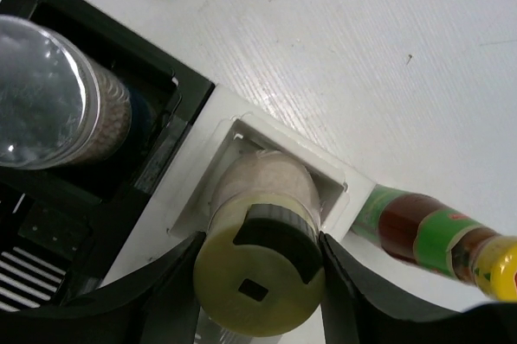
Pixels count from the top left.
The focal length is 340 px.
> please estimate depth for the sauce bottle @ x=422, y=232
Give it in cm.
about 20.6 centimetres
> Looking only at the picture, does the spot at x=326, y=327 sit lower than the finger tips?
yes
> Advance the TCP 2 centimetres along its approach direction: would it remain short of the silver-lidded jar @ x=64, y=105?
yes
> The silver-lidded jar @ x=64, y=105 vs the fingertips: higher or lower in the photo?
higher
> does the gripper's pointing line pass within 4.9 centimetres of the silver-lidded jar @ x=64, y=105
no
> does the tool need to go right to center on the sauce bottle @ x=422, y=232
yes
